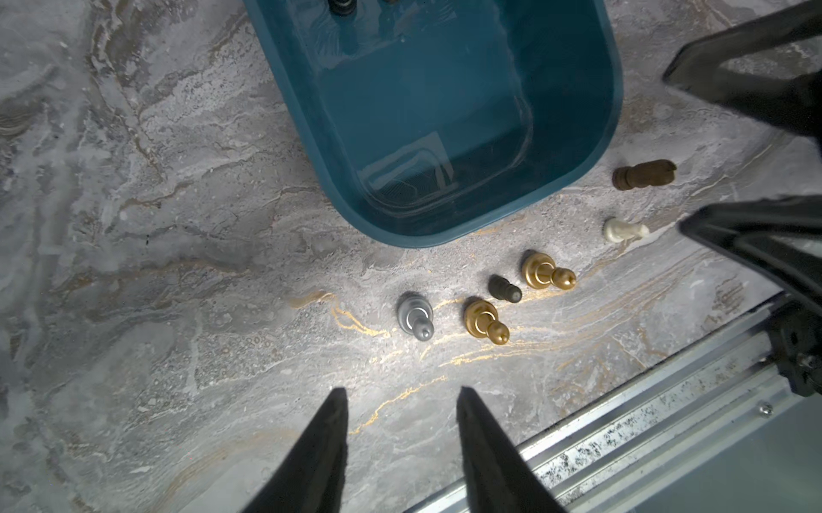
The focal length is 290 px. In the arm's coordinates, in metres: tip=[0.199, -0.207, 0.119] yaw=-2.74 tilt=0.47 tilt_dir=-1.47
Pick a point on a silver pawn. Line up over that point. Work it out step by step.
Silver pawn: at (415, 315)
Spot straight below the gripper: (382, 315)
Gap right in the image ≈ 0.021 m
Gap up in the image ≈ 0.003 m
Image right, in the arm's axes = (cos(yaw), sin(yaw)) = (cos(-2.74), sin(-2.74)) = (-0.920, -0.391)
Image up, in the arm's axes = (-sin(yaw), cos(yaw)) = (0.391, -0.920)
Move = gap right · image right + gap up · image up = 0.021 · (-0.920, -0.391) + 0.003 · (0.391, -0.920) = (-0.018, -0.011) m
Goal = tip + move = (0.199, -0.207) + (-0.018, -0.011) = (0.181, -0.218) m
Distance to move = √((-0.018)² + (-0.011)²) = 0.021 m
Already lined up (within 0.02 m)? 0.021 ≥ 0.02, so no
